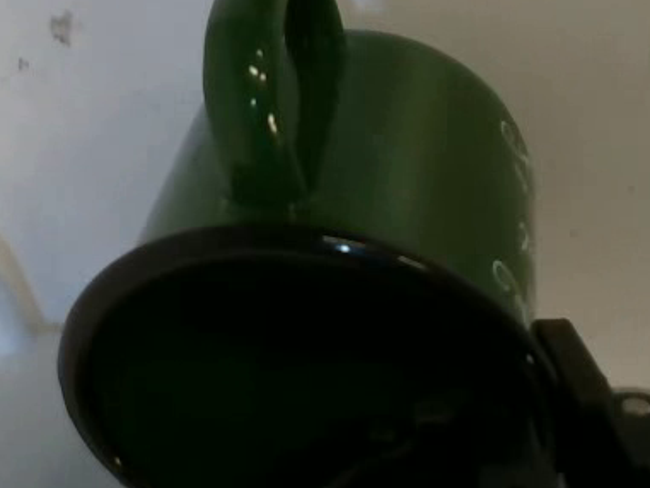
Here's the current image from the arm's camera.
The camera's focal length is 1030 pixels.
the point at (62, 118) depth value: 10.6 inches
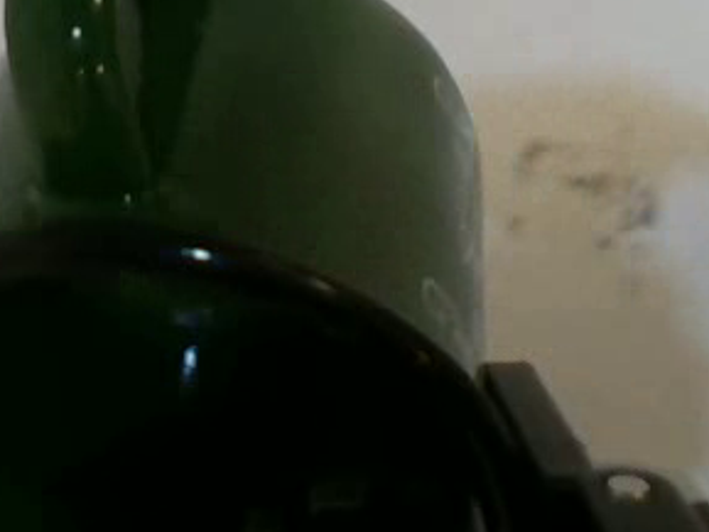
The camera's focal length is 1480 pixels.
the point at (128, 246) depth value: 5.3 inches
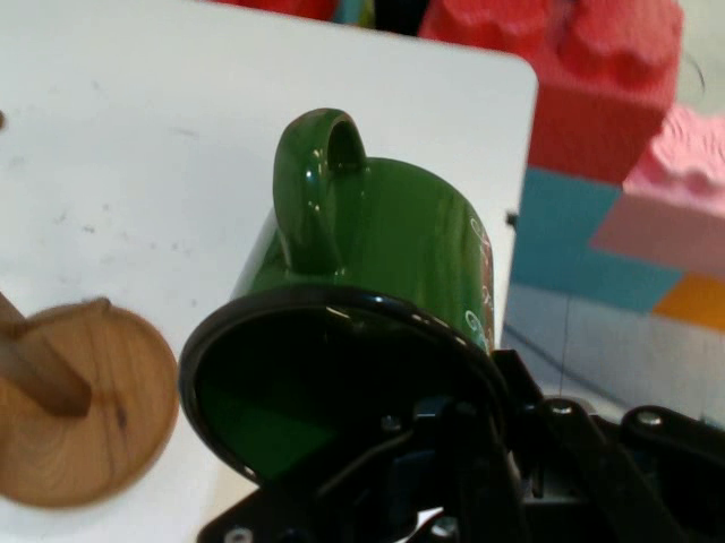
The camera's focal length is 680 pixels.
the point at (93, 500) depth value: 18.0 inches
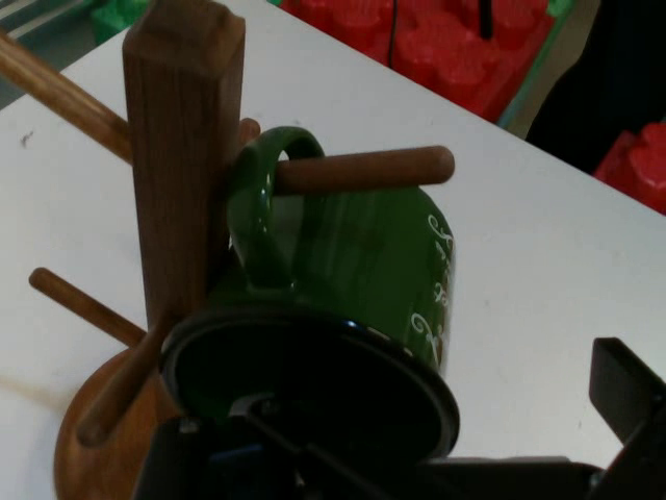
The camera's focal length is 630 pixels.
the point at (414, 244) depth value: 7.5 inches
